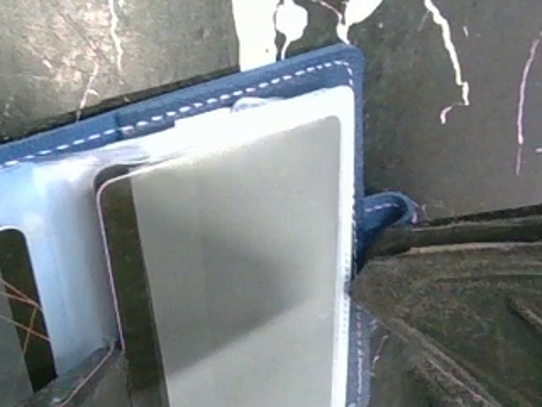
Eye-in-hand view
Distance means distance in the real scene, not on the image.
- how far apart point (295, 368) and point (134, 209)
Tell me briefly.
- The 3D distance between point (295, 368) and point (134, 209) comes to 6.4 centimetres.
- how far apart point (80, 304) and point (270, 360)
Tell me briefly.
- The 3D distance between point (80, 304) and point (270, 360) comes to 5.1 centimetres.
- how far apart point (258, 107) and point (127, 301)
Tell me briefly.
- The 3D distance between point (258, 107) and point (127, 301) comes to 4.6 centimetres.
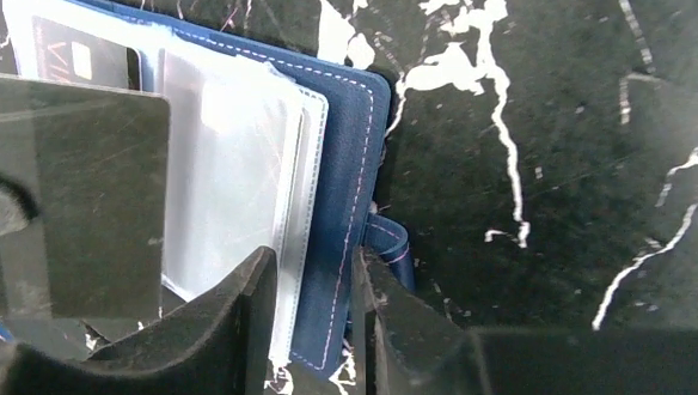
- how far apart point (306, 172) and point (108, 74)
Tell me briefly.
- The 3D distance between point (306, 172) and point (108, 74) comes to 8.1 centimetres.
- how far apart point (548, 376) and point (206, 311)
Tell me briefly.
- The 3D distance between point (548, 376) and point (206, 311) comes to 7.3 centimetres.
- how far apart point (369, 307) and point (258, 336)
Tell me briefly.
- The 3D distance between point (369, 307) and point (258, 336) comes to 3.0 centimetres.
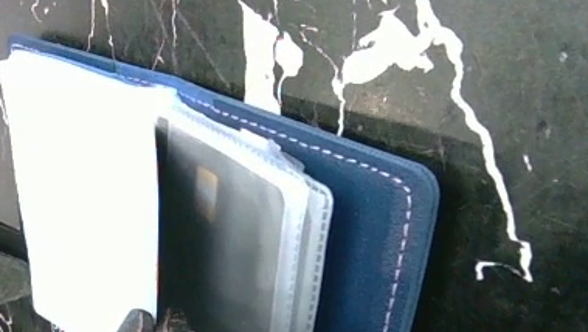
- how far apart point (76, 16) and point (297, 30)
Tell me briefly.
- The 3D distance between point (76, 16) and point (297, 30) comes to 8.4 centimetres.
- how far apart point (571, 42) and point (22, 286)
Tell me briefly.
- The 3D distance between point (571, 42) and point (22, 286) comes to 18.7 centimetres.
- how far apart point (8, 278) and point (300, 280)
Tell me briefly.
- The 3D distance between point (8, 278) and point (300, 280) comes to 13.1 centimetres.
